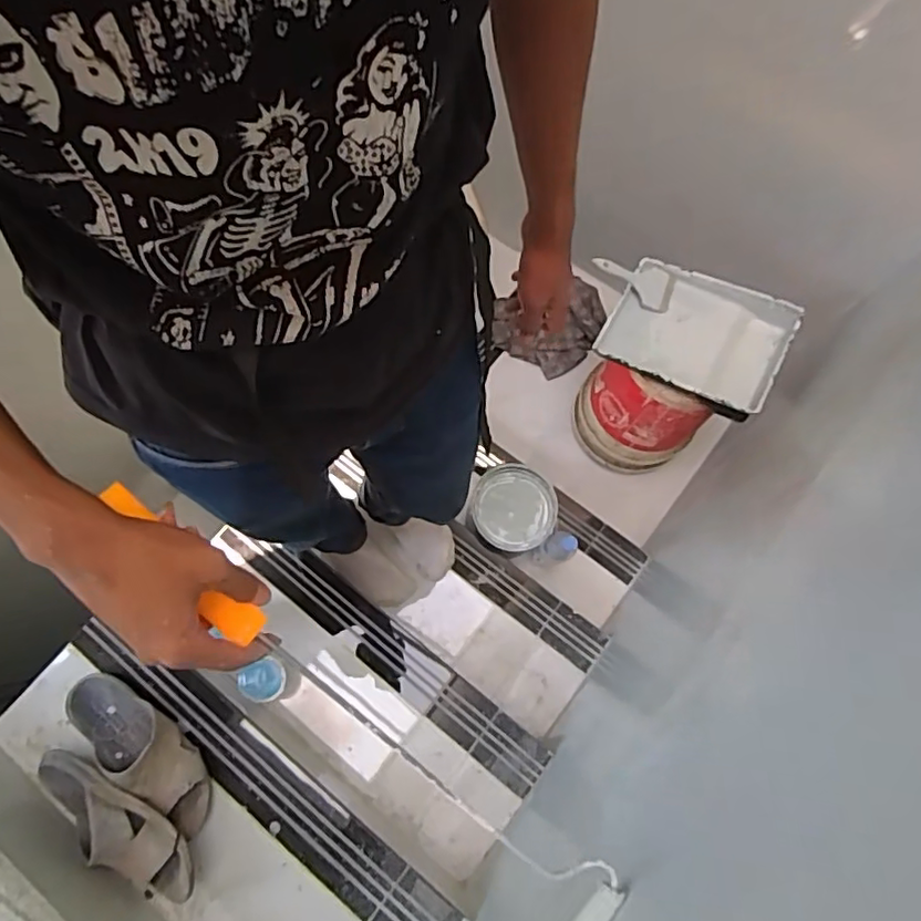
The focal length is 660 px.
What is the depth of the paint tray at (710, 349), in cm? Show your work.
Opposite edges: (593, 262), (799, 330)
Actual span ≈ 48.3 cm
Apparent span = sqrt((799 - 593)^2 + (330 - 262)^2) = 217 px
Distance = focal length * actual span / apparent span = 660 * 48.3 / 217 = 146.9 cm
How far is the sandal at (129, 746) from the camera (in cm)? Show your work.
Opposite edges: (68, 695), (210, 806)
Actual span ≈ 26.5 cm
Apparent span = sqrt((210 - 68)^2 + (806 - 695)^2) = 180 px
Distance = focal length * actual span / apparent span = 660 * 26.5 / 180 = 97.2 cm
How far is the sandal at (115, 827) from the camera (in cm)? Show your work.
Opposite edges: (37, 777), (192, 888)
Actual span ≈ 26.2 cm
Apparent span = sqrt((192 - 37)^2 + (888 - 777)^2) = 191 px
Distance = focal length * actual span / apparent span = 660 * 26.2 / 191 = 90.5 cm
